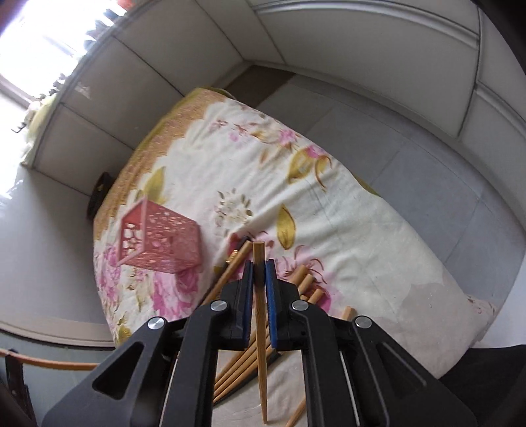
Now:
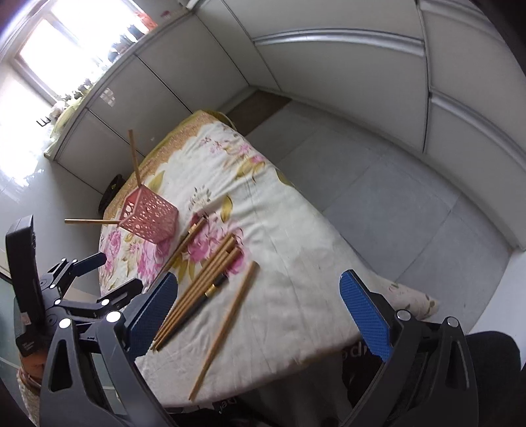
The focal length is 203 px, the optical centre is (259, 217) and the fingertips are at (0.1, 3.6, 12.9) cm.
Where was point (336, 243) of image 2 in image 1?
[444, 274]
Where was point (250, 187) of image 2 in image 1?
[319, 195]
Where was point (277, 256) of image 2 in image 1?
[381, 298]
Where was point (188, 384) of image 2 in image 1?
out of view
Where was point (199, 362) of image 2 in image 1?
[279, 420]
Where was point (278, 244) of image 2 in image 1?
[380, 282]
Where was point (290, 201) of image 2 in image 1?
[385, 220]
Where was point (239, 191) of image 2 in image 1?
[301, 201]
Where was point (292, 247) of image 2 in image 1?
[399, 285]
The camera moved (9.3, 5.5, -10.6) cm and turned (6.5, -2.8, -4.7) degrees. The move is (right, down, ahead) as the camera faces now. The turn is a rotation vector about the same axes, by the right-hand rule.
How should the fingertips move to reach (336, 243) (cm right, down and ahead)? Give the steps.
Same point in image 1: (444, 274)
Lens distortion: too large to triangulate
Depth by eye: about 21.7 cm
Right of the camera: about 8.8 cm
Down from the camera: about 3.0 cm
From the fingertips = (right, down, depth) - fingertips = (8.8, 3.0, 21.7) - (0.1, 3.6, 12.9) = (8.7, -0.6, 8.8) cm
Between the fingers? no
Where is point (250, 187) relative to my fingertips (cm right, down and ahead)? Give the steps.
Same point in image 1: (319, 195)
Lens distortion: small
Without the rotation = (319, 195) rotated by (-6.5, 2.8, 4.7) degrees = (330, 223)
Disparity in x = 330 - 250 = 80 px
Pixels from centre = 330 - 259 = 71 px
Depth = (focal length * move right - pixels from centre * move ahead) / disparity = (203 * 9.3 - 71 * (-10.6)) / 80 = (1887.9 - (-752.6)) / 80 = 2640.5 / 80 = 33.0 cm
Right of the camera = (x - centre x) * depth / focal length = (250 - 259) * 33.0 / 203 = -1.5 cm
Down from the camera = (y - centre y) * depth / focal length = (187 - 217) * 33.0 / 203 = -4.9 cm
From the fingertips = (right, down, depth) - fingertips = (-1.5, -4.9, 33.0) - (0.1, 3.6, 12.9) = (-1.6, -8.5, 20.1) cm
Between the fingers? no
